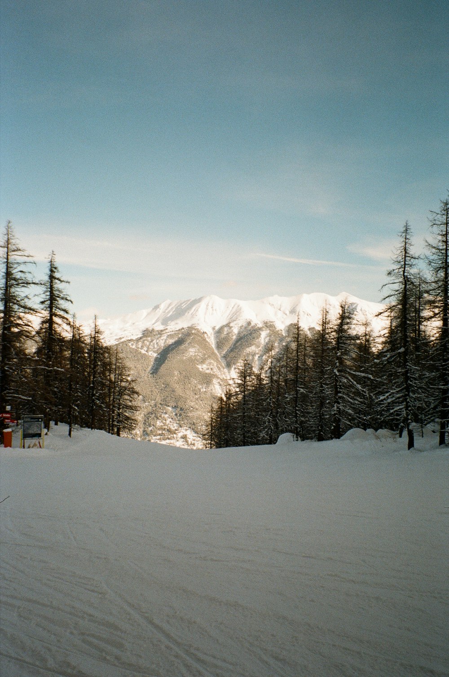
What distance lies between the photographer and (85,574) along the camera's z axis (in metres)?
4.51

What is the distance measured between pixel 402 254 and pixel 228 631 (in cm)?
2154

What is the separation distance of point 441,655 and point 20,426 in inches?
1009

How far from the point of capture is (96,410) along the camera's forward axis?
119 ft

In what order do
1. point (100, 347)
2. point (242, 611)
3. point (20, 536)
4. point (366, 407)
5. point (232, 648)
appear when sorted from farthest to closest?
point (100, 347) > point (366, 407) > point (20, 536) > point (242, 611) > point (232, 648)

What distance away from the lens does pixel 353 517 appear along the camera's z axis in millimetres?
7094

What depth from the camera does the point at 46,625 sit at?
11.4ft

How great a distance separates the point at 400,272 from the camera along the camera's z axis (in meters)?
20.6

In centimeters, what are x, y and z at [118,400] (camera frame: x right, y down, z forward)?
(-1263, 743, 4209)

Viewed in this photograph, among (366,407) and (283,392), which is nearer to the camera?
(366,407)

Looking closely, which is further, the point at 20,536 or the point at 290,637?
the point at 20,536

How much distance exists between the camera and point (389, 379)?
2709 centimetres

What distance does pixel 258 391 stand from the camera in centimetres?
4747

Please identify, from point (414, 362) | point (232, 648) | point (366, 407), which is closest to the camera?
point (232, 648)

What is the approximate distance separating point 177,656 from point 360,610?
198 centimetres

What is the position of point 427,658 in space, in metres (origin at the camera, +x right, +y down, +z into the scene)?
(1.75, 2.76, 3.04)

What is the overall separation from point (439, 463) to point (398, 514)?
8453 mm

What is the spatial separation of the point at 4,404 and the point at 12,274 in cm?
815

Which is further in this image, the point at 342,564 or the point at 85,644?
the point at 342,564

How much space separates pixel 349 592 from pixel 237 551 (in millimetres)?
1737

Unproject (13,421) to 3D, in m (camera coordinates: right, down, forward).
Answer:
(-13.63, 5.37, 22.73)

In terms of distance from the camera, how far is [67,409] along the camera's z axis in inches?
1093

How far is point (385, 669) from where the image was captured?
9.62 ft
